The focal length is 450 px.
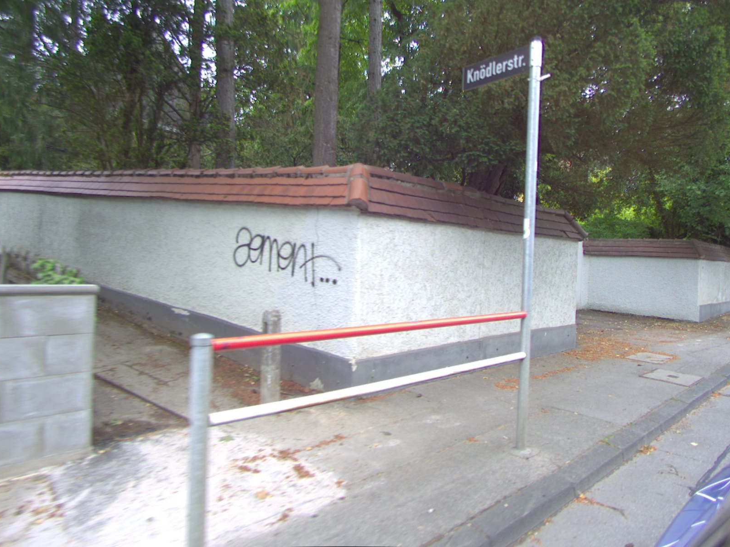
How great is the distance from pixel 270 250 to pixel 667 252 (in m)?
13.3

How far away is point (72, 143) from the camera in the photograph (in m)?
7.14

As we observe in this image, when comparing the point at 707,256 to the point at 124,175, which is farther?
the point at 707,256

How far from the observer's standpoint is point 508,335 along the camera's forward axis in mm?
6341

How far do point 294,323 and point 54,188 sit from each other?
628 centimetres

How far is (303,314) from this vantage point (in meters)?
4.78

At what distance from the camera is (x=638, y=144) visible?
7066 millimetres

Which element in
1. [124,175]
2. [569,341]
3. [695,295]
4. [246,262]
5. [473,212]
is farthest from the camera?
[695,295]

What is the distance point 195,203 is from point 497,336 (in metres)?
4.33

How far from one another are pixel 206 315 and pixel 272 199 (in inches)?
72.1

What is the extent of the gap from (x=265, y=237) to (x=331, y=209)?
3.17ft

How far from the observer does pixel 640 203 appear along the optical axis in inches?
728

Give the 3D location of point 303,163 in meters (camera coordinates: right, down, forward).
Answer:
(-0.69, -1.17, 4.99)

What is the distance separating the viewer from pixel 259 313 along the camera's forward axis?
5171mm

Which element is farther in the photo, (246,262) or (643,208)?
(643,208)

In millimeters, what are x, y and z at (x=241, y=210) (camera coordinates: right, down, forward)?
(-1466, -720, 5298)

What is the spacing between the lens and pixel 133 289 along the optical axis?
677cm

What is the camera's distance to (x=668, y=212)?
18.4 m

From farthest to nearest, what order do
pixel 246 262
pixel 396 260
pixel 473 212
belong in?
pixel 473 212, pixel 246 262, pixel 396 260

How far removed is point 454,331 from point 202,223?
3.44 meters

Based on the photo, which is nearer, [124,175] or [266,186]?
[266,186]

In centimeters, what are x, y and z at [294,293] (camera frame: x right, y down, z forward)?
(-76, 21, 484)

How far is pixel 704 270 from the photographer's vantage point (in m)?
13.5
